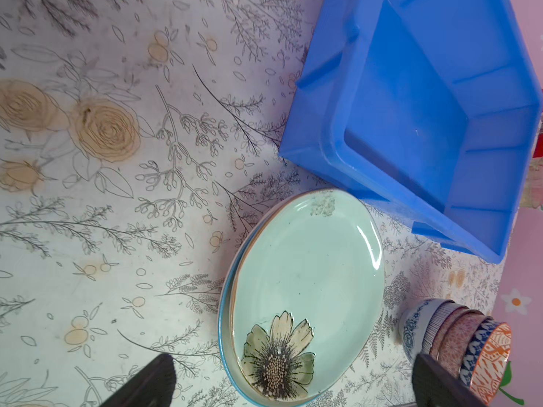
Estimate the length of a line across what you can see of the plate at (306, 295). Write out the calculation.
Real span ~ 19.6 cm
Edges: (244, 375), (369, 214)
Apparent span = sqrt((369 - 244)**2 + (375 - 214)**2) = 204 px
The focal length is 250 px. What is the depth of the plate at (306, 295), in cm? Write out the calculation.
Distance from the camera = focal length * real span / apparent span = 250 * 19.6 / 204 = 24.0 cm
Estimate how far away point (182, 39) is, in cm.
19.0
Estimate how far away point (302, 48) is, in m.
0.25
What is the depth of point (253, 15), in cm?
21.6
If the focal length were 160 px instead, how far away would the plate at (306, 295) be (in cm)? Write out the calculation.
Distance from the camera = focal length * real span / apparent span = 160 * 19.6 / 204 = 15.4 cm
